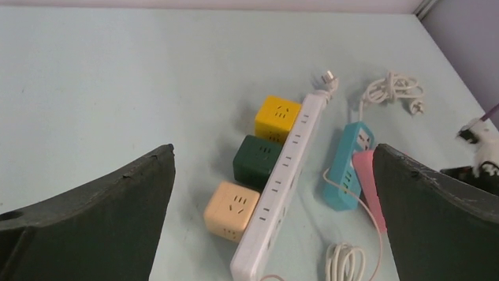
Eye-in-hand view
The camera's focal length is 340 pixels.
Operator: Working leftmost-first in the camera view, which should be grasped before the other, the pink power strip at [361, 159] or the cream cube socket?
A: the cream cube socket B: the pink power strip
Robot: A
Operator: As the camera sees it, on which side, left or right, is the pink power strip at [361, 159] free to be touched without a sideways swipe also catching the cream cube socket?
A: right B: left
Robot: A
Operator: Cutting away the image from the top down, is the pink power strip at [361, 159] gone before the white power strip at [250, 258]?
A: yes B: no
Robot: A
